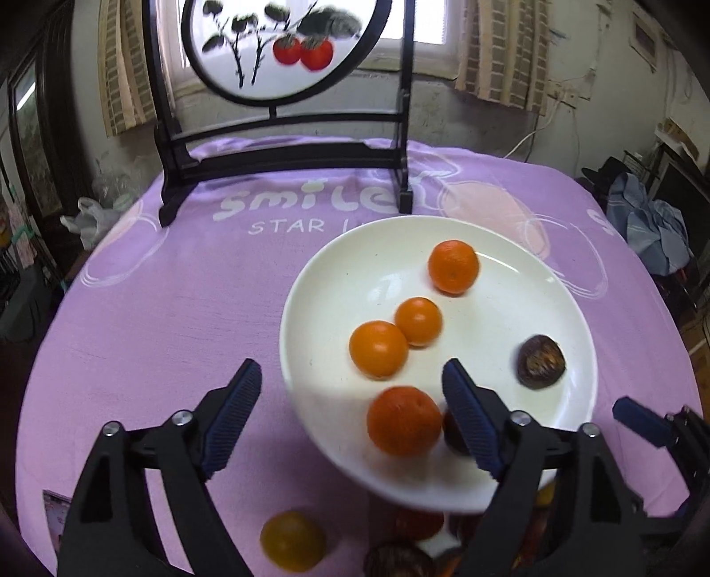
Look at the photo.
Can you tell how much farther the camera is from the spot at pixel [127, 330] than from the orange mandarin near [403, 420]? Answer in a sentence.
Answer: The spot at pixel [127, 330] is more remote from the camera than the orange mandarin near [403, 420] by 0.072 meters.
Need to know if the spot at pixel [218, 288] is further from the camera than the spot at pixel [325, 486].
Answer: Yes.
How far does the camera sit from the spot at pixel [422, 465]? Answer in a sentence.
Answer: Looking through the camera, the spot at pixel [422, 465] is about 0.139 meters away.
For the spot at pixel [302, 466] and the spot at pixel [507, 394], which is farther from the camera? Answer in a sentence.
Answer: Of the spot at pixel [302, 466] and the spot at pixel [507, 394], the more distant from the viewpoint is the spot at pixel [507, 394].
If I drew a straight line from the orange mandarin near [403, 420] to the spot at pixel [302, 466], how long would it be? Reply in plain English.
Answer: Straight-line distance, the orange mandarin near [403, 420] to the spot at pixel [302, 466]: 0.076 meters.
